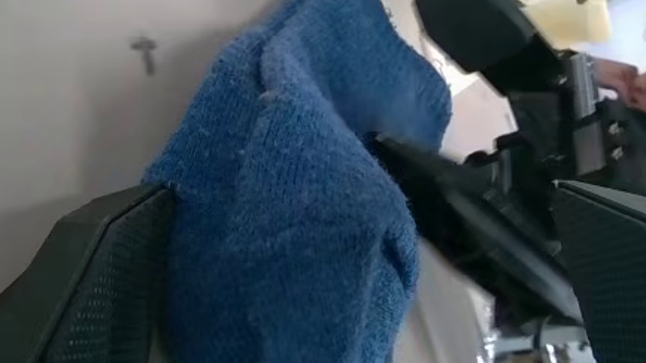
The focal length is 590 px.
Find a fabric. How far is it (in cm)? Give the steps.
Pixel: (293, 286)
Edge pixels: (178, 200), (415, 249)
Span in the image = sqrt((415 - 178)**2 + (249 - 200)**2) = 242 px
Physical span ~ 4.1 cm
Depth = focal length * physical span / span in the image = 590 * 4.1 / 242 = 10.0 cm
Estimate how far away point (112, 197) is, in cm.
8.5
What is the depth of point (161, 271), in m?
0.094
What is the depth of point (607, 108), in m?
0.175
